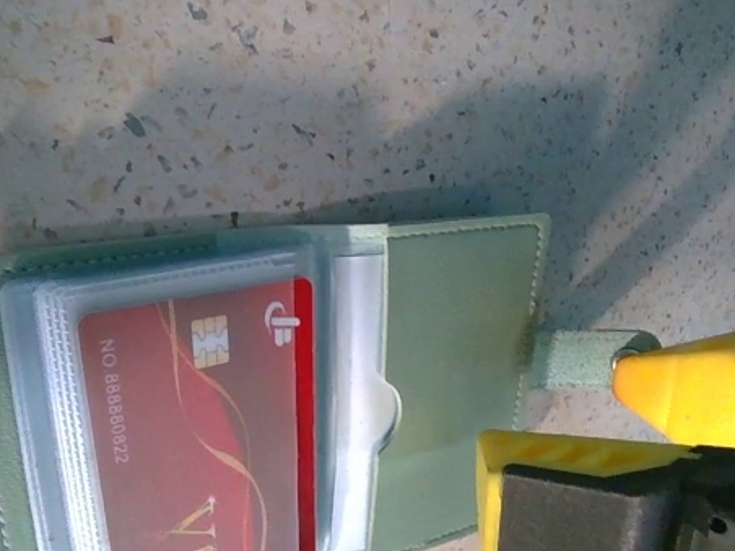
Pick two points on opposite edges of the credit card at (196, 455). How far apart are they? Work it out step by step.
True size ≈ 4.8 cm
Opposite edges: (97, 471), (298, 440)
Size in pixels = √((298 − 97)² + (471 − 440)²) = 203 px
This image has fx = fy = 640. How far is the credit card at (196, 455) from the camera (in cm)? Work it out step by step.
Depth = focal length × true size ÷ size in pixels = 640 × 4.8 ÷ 203 = 15.1 cm
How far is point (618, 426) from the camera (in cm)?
26.2
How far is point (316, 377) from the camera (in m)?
0.160
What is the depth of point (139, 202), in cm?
13.3
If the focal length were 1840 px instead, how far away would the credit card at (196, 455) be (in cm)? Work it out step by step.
Depth = focal length × true size ÷ size in pixels = 1840 × 4.8 ÷ 203 = 43.5 cm
